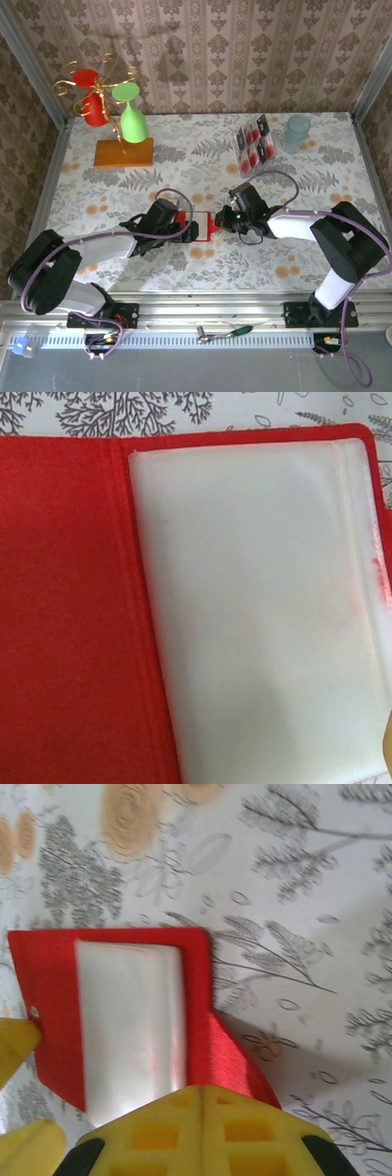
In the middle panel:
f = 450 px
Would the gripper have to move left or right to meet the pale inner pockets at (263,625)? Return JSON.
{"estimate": "right"}
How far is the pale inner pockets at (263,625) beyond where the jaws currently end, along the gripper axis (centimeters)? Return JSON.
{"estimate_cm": 4.0}
